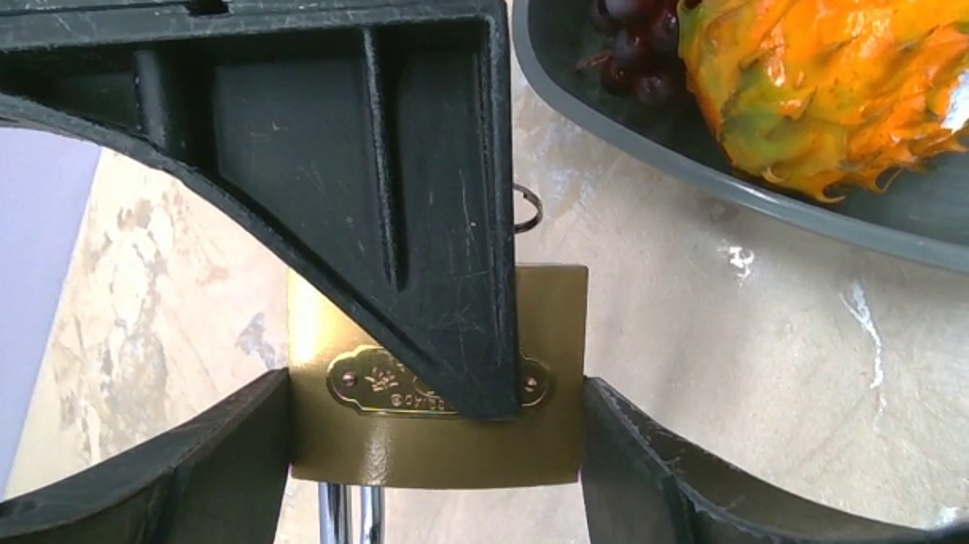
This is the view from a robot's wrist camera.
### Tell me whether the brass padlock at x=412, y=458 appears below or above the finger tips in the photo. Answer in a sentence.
In the photo, the brass padlock at x=412, y=458 is below the finger tips.

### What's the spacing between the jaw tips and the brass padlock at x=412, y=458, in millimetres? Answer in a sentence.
Distance is 18 millimeters.

